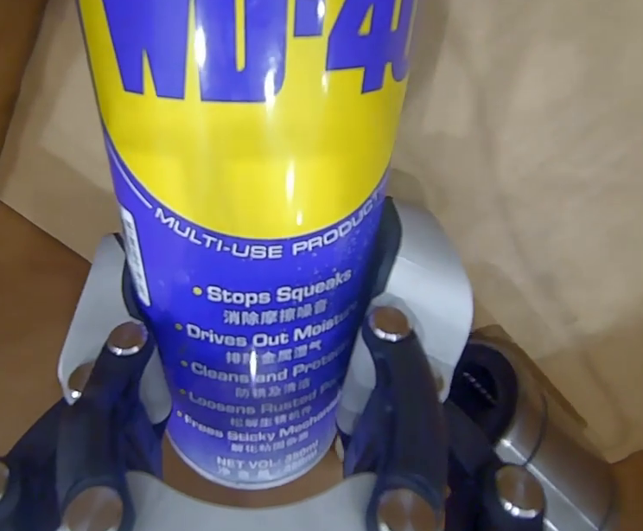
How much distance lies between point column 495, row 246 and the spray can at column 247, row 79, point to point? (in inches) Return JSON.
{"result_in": 4.1}
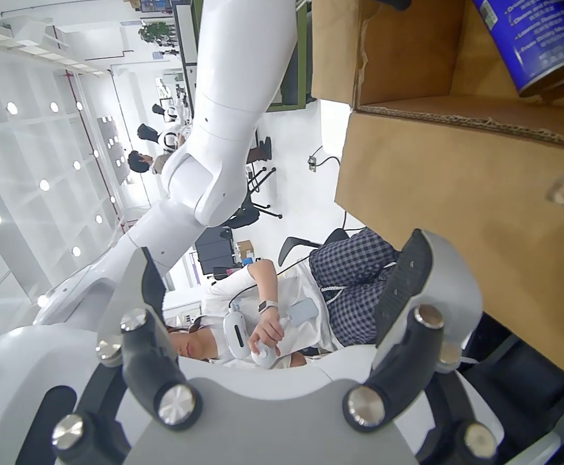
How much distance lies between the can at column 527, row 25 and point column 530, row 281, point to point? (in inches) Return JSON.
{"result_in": 8.2}
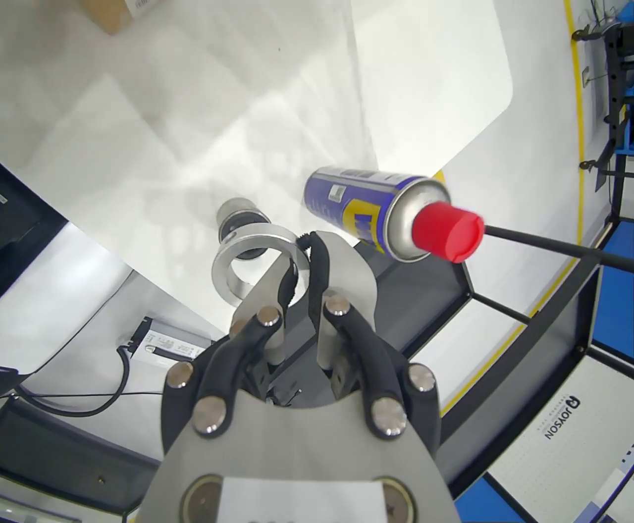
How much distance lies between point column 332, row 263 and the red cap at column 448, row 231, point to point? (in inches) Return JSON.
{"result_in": 3.1}
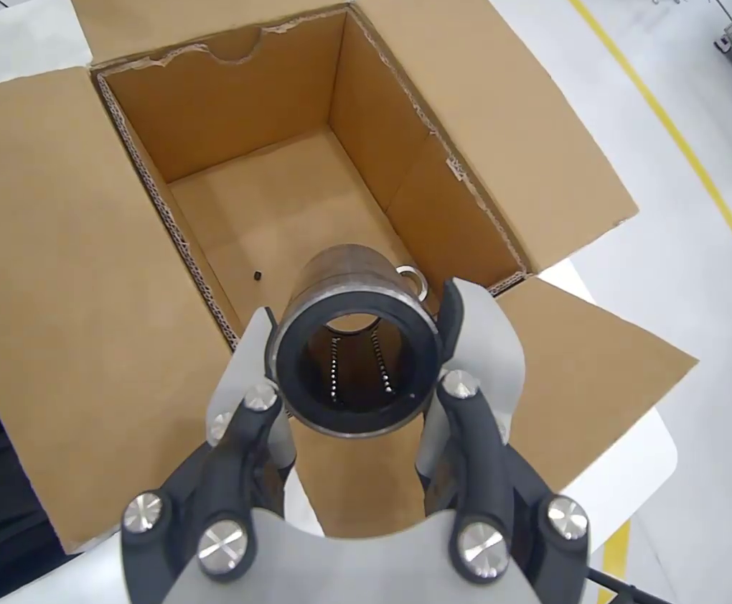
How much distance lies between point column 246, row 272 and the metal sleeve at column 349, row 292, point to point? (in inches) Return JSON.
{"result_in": 12.7}
